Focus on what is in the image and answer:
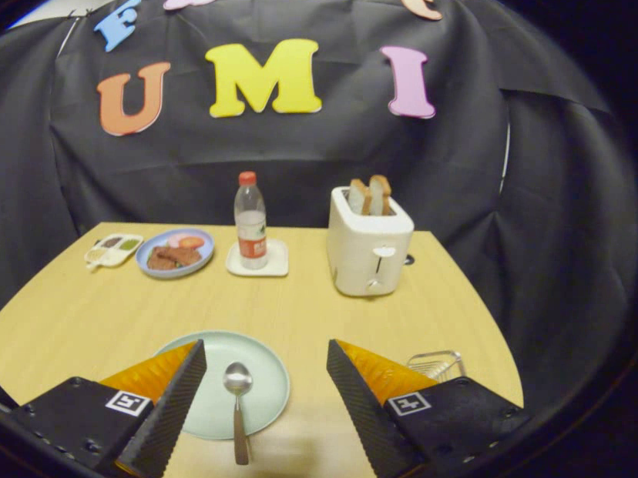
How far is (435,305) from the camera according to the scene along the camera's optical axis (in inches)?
17.92

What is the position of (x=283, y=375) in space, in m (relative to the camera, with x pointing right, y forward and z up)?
(-0.037, 0.281, -0.208)

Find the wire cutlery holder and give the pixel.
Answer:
[435,363]

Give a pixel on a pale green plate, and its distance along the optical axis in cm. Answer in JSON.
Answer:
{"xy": [264, 361], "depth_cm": 30.9}

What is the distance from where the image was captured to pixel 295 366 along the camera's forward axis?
0.322m

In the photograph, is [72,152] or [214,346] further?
[72,152]

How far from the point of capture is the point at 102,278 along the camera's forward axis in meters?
0.428

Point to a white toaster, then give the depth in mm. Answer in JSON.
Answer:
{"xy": [368, 249], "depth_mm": 407}

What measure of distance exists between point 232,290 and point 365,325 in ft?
0.886

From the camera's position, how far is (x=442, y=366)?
0.315 metres

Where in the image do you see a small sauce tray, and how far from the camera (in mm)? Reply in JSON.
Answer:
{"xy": [112, 249], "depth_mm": 507}

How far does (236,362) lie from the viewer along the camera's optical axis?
306 mm

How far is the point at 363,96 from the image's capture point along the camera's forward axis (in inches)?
25.12

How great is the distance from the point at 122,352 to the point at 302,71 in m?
0.918

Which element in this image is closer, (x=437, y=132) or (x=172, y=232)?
(x=172, y=232)

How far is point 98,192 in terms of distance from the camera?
2.224 feet

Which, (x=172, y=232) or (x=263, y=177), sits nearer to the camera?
(x=172, y=232)

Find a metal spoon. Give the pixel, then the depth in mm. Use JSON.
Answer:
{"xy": [238, 402], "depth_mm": 239}

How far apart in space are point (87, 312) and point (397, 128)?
3.306 feet

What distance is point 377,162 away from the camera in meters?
0.751

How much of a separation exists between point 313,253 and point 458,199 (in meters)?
0.615

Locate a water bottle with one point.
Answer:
(250, 222)

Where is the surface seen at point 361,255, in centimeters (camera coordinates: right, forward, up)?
(7.3, 41.7, -3.3)
